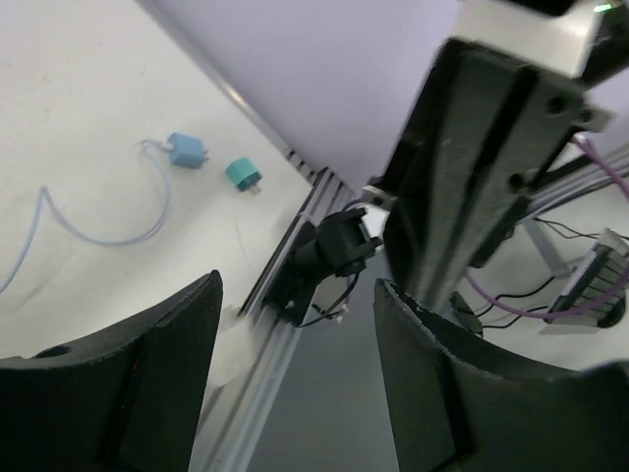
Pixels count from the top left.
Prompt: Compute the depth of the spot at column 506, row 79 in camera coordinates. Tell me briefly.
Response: Roughly 0.150 metres from the viewpoint.

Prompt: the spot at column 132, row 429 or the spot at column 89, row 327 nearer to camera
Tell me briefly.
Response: The nearer one is the spot at column 132, row 429.

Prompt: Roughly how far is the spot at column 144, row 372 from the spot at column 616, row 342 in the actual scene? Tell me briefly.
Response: Looks like 1.256 metres.

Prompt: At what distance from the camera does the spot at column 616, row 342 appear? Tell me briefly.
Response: Estimated at 0.994 metres.

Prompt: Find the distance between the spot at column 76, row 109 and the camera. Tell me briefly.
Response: That's 0.482 metres.

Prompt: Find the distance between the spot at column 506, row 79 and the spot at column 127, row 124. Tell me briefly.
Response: 0.511 metres or so.

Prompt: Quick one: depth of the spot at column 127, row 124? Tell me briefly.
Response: Around 0.527 metres.

